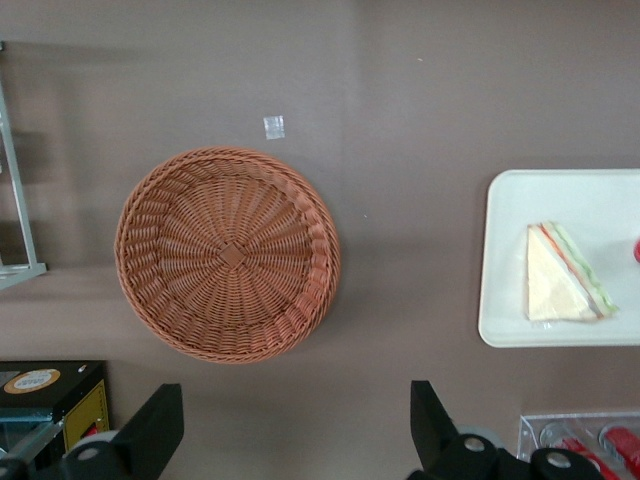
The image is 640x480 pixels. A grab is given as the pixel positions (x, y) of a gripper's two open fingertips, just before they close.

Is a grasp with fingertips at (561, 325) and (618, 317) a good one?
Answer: No

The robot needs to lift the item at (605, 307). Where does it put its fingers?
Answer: [[568, 325], [599, 271]]

